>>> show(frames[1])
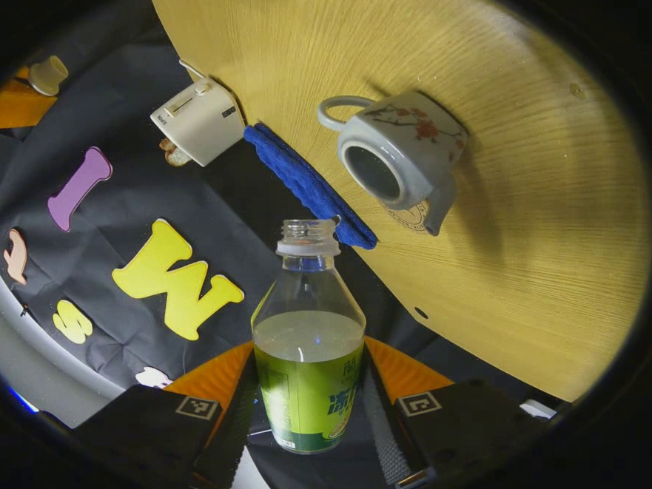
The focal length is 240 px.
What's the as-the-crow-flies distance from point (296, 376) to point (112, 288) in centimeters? approx. 78.6 centimetres
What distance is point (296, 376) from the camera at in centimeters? approx. 8.9 centimetres
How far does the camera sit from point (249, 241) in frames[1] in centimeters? approx. 60.0 centimetres
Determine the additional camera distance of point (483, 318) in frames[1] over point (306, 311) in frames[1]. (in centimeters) approx. 20.1 centimetres
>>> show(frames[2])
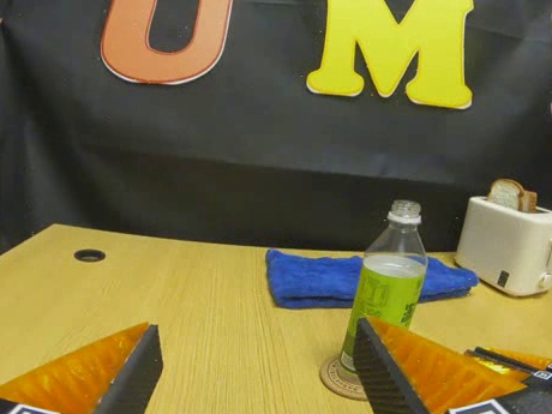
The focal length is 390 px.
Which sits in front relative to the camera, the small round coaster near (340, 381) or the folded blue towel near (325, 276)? the small round coaster
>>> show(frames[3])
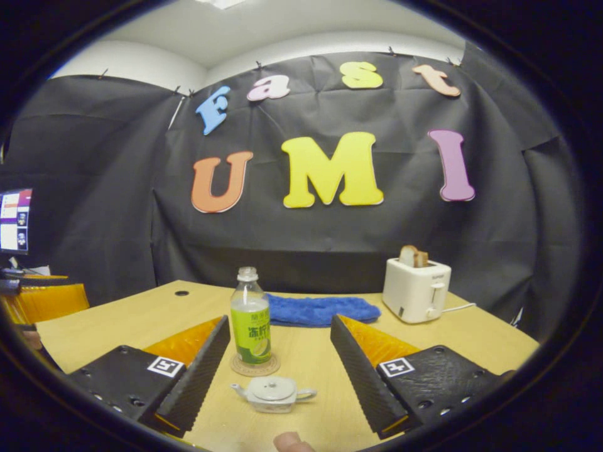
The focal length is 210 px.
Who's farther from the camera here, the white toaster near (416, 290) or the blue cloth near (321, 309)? the blue cloth
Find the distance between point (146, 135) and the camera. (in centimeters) approx. 83.4 centimetres
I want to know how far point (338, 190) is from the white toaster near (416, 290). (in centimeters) approx. 44.9 centimetres
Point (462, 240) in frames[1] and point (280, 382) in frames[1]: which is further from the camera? point (462, 240) in frames[1]
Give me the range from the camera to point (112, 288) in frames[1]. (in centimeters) approx. 50.7 centimetres
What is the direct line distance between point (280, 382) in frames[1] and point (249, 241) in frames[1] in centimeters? approx. 54.6 centimetres
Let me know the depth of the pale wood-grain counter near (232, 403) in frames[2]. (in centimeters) approx. 28.9 centimetres
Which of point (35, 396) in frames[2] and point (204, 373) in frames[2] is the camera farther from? point (204, 373) in frames[2]
